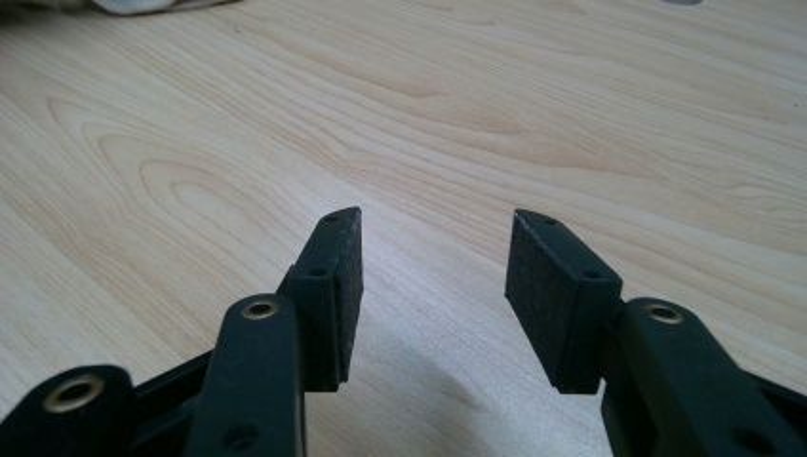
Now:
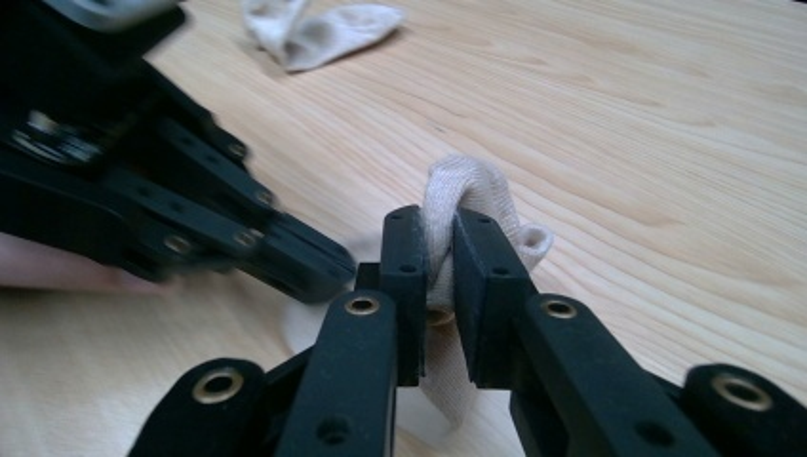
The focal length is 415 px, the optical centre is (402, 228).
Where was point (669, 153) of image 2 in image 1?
[449, 44]
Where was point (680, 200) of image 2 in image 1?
[448, 78]
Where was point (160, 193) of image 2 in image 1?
out of view
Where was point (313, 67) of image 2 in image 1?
out of view
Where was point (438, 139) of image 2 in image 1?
[234, 39]
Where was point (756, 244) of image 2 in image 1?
[502, 106]
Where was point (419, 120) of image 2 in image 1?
[218, 24]
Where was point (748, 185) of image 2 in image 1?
[508, 66]
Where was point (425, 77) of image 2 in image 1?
out of view
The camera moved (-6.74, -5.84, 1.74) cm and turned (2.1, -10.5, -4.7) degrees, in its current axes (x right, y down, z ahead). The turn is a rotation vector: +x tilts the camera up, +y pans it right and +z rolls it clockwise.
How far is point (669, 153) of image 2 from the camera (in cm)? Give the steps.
In image 1: (449, 44)
Lens distortion: small
With the camera's turn undone = (449, 44) rotated by (-2.1, 10.5, 4.7) degrees = (542, 62)
Parallax in x = 542 − 669 = -127 px
Pixels from centre = 542 − 402 = 140 px
Depth = (focal length × move right − pixels from centre × move ahead) ÷ parallax = (415 × (-6.74) − 140 × 1.74) ÷ (-127) = (-2797.1 − 243.6) ÷ (-127) = -3040.7 ÷ (-127) = 23.9 cm
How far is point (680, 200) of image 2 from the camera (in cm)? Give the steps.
In image 1: (448, 78)
Lens distortion: small
With the camera's turn undone = (448, 78) rotated by (-2.1, 10.5, 4.7) degrees = (538, 97)
Parallax in x = 538 − 680 = -142 px
Pixels from centre = 538 − 402 = 136 px
Depth = (focal length × move right − pixels from centre × move ahead) ÷ parallax = (415 × (-6.74) − 136 × 1.74) ÷ (-142) = (-2797.1 − 236.64) ÷ (-142) = -3033.74 ÷ (-142) = 21.4 cm
